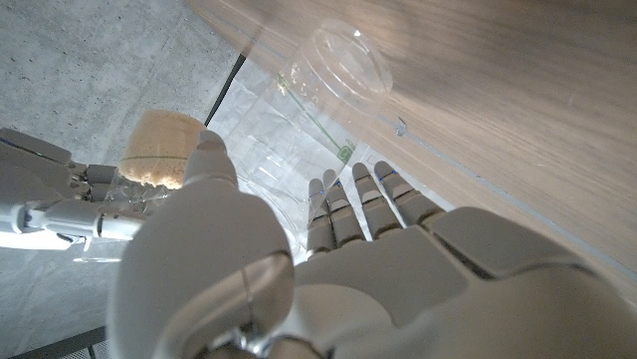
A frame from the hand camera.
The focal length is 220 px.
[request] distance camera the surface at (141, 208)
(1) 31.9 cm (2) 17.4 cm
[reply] 2
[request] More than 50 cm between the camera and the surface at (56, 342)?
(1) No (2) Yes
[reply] 2
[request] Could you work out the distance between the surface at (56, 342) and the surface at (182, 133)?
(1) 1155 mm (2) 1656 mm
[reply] 2
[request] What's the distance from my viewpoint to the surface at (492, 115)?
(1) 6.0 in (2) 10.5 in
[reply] 1
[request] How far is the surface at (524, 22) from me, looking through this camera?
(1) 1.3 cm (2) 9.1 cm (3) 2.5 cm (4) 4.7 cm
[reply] 2
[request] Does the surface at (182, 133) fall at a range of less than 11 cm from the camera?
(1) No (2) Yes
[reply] 1
